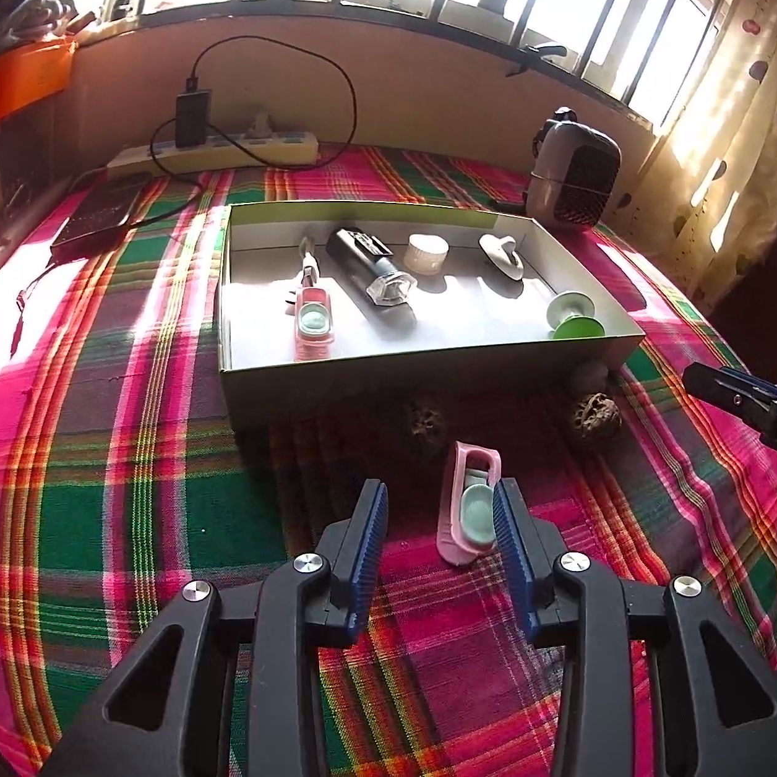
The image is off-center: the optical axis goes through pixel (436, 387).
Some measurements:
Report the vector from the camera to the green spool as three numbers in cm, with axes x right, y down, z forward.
8.1, -4.1, 21.3
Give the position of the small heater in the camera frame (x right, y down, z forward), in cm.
14.3, -22.4, 34.8
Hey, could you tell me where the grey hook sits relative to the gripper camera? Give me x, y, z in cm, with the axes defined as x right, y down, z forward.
4.6, -9.9, 26.2
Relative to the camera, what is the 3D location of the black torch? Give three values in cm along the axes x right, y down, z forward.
-3.9, -7.1, 20.7
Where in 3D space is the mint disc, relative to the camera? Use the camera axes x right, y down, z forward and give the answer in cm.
1.0, 3.9, 12.8
